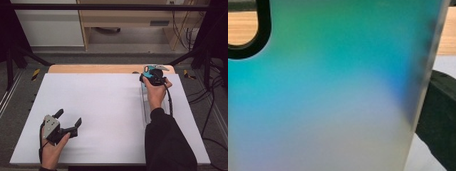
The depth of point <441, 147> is 8.8 centimeters.
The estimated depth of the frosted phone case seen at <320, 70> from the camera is 6.6 centimeters.
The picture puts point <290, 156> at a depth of 8.2 centimeters.
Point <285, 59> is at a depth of 6.2 centimeters.
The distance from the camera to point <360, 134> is 8.2 centimeters.
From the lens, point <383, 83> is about 7.3 centimeters away.
